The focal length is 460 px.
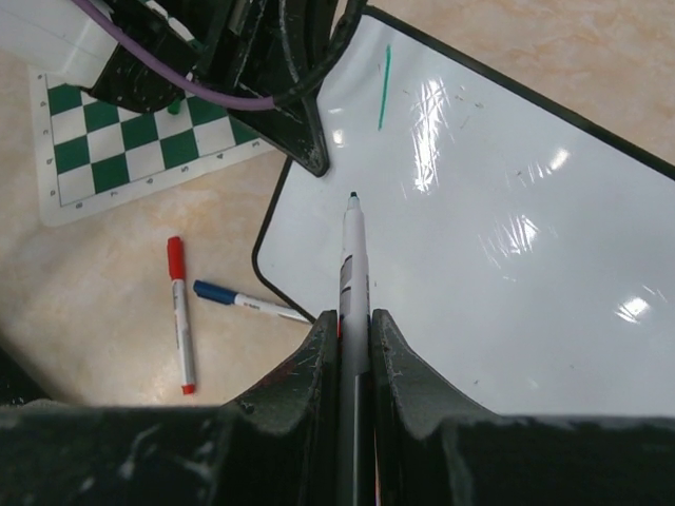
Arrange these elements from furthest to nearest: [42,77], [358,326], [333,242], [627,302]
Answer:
[42,77] > [333,242] > [627,302] > [358,326]

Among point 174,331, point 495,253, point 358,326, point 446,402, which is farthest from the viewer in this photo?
point 174,331

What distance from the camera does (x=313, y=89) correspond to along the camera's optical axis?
0.29 metres

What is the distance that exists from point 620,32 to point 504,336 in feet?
1.15

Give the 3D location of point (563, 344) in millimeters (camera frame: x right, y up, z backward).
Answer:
(135, -54, -262)

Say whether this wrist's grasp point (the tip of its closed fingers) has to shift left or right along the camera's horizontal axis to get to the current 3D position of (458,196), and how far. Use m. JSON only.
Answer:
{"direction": "right", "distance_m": 0.068}

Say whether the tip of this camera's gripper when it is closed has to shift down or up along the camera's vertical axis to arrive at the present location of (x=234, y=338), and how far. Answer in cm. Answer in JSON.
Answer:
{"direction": "down", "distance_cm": 5.3}

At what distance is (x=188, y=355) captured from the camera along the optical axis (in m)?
0.40

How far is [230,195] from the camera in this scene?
0.44 meters

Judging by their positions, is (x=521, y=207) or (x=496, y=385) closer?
(x=521, y=207)

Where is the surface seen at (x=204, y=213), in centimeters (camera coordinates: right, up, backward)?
(-12.5, 3.7, -44.2)

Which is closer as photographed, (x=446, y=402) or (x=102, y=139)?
(x=446, y=402)

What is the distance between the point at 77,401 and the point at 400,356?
40.6 centimetres

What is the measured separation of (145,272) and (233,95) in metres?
0.22

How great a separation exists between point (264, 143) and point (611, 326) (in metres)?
0.34

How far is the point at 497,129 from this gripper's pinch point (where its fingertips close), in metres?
0.17

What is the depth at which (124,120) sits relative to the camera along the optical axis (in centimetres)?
48.9

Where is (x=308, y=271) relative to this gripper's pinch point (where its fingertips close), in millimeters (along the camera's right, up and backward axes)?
(-29, 7, -212)

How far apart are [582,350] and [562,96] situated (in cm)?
26.9

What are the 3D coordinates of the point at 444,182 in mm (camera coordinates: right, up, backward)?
(68, 44, -283)

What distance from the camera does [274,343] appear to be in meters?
0.39

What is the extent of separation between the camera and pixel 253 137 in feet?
1.50

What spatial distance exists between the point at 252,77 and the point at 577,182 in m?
0.21

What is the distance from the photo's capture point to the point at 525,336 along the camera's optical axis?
27.4cm

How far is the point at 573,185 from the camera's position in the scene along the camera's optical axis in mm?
242

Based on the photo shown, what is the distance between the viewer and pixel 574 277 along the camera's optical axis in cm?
25.2

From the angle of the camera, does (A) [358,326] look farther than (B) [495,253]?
No
